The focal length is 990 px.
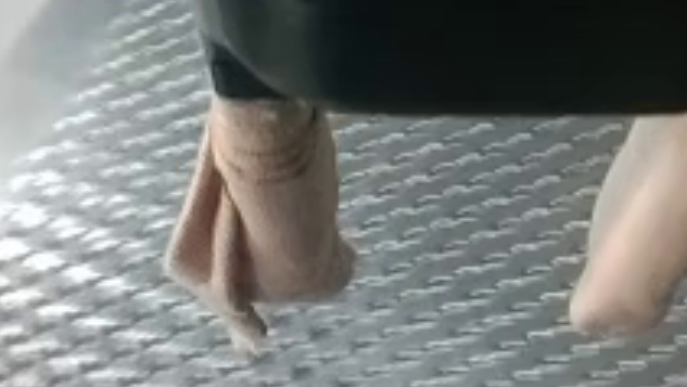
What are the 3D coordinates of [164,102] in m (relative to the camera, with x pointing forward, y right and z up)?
(0.534, -0.095, 0.048)

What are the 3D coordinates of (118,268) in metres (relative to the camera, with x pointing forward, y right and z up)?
(0.477, -0.106, -0.036)

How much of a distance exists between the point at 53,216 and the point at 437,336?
0.666 feet

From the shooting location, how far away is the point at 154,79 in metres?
0.545

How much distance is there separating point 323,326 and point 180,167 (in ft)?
0.401

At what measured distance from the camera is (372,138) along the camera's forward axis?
502 millimetres

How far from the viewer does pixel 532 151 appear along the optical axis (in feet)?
1.586

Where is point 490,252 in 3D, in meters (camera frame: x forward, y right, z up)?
(0.454, 0.068, -0.027)

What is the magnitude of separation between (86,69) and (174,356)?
190 mm

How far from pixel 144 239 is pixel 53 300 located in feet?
0.164

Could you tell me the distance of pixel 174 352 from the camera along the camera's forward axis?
0.445m

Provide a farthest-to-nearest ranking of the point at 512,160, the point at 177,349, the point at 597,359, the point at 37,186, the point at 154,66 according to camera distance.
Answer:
the point at 154,66 > the point at 37,186 > the point at 512,160 > the point at 177,349 > the point at 597,359

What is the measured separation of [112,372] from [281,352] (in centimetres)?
7.5

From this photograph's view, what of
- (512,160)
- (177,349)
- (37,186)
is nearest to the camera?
(177,349)

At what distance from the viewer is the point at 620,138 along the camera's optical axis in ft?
1.576

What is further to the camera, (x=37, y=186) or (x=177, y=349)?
(x=37, y=186)

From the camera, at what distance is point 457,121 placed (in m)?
0.498

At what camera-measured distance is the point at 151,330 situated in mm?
453

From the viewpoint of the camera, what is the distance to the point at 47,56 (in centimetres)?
56.5

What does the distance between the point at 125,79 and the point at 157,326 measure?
158 millimetres

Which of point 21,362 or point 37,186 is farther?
point 37,186

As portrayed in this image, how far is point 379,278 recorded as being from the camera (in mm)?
455
